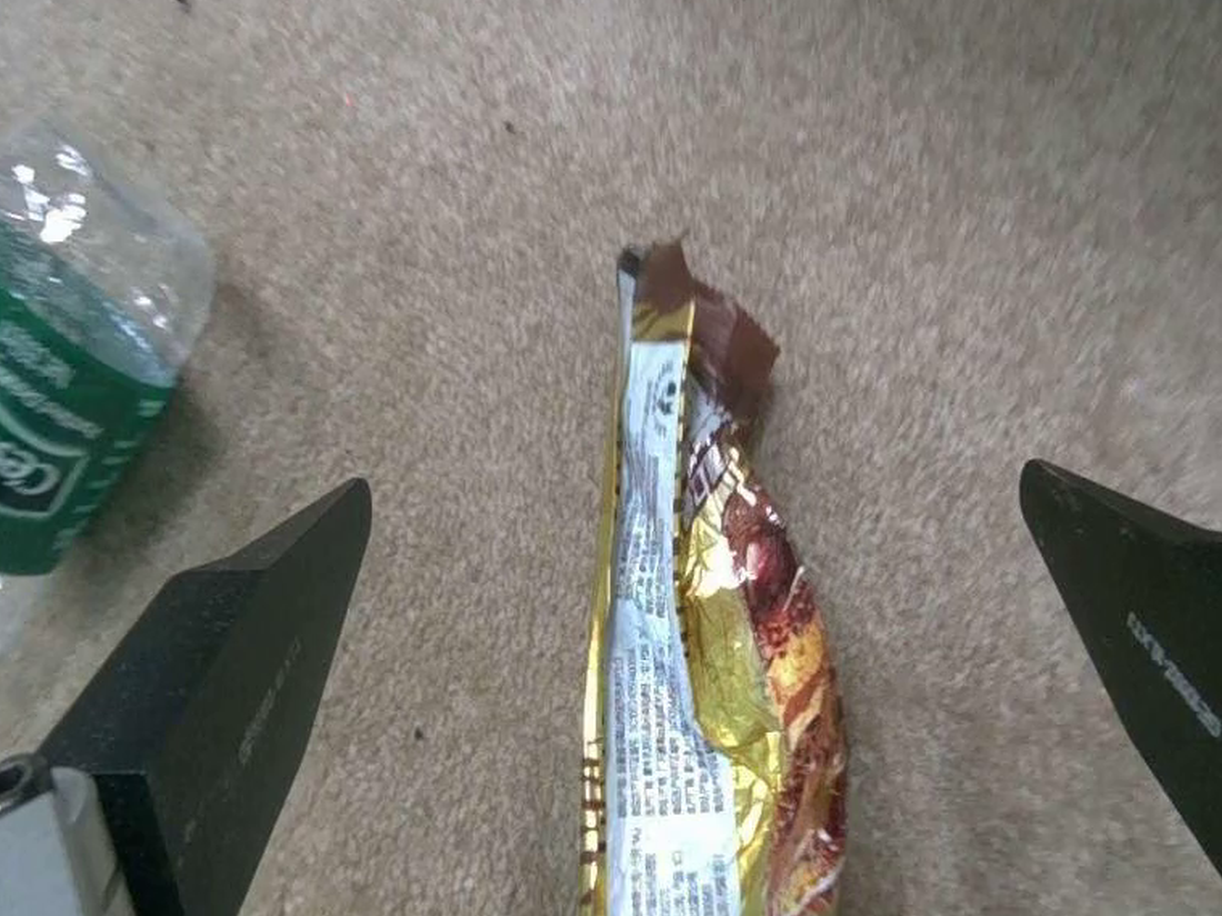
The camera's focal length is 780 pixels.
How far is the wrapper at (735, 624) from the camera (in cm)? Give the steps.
Actual size ≈ 6.2 cm
Endpoints: (589, 621), (823, 626)
Apparent size = √((823 − 589)² + (626 − 621)²) = 234 px
Depth = focal length × actual size / apparent size = 780 × 6.2 / 234 = 20.7 cm
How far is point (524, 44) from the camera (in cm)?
27.4
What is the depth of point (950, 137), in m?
0.238
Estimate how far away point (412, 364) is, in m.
0.252
